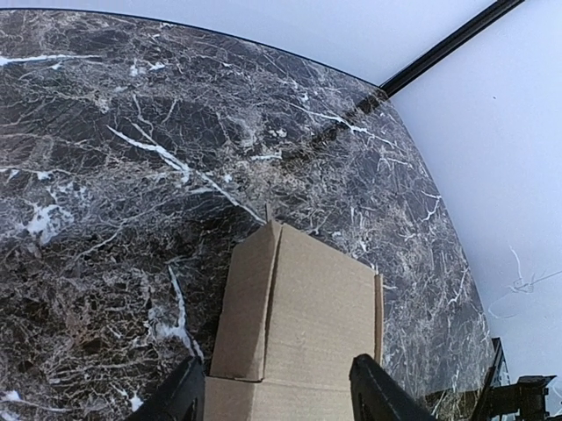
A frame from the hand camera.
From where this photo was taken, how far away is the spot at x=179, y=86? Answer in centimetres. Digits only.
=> 27.6
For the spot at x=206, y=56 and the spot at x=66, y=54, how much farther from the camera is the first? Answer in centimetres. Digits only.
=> 11.4
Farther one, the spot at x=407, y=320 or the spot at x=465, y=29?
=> spot at x=465, y=29
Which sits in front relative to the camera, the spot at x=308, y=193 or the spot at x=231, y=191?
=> spot at x=231, y=191
